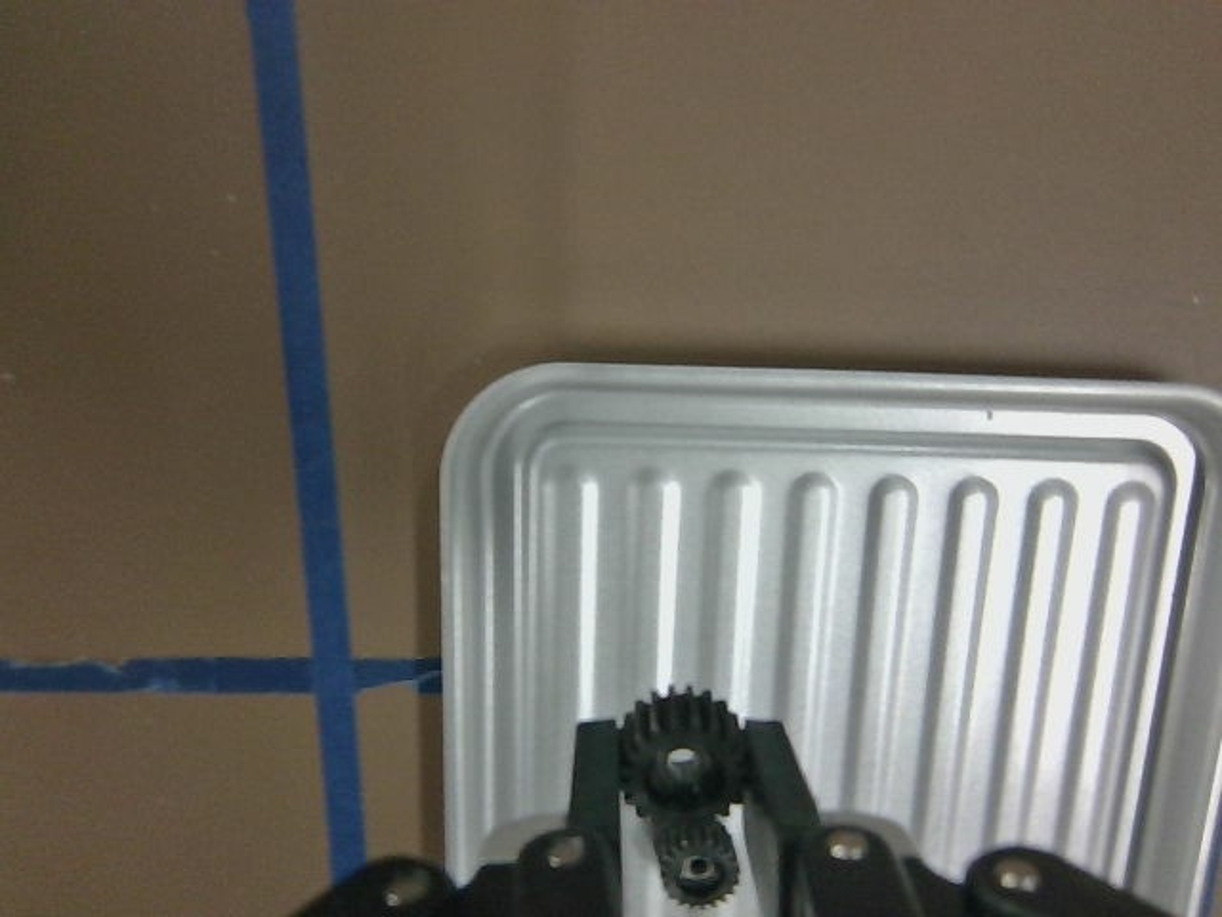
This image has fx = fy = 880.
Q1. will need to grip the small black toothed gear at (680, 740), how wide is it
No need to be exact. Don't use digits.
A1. Two centimetres.

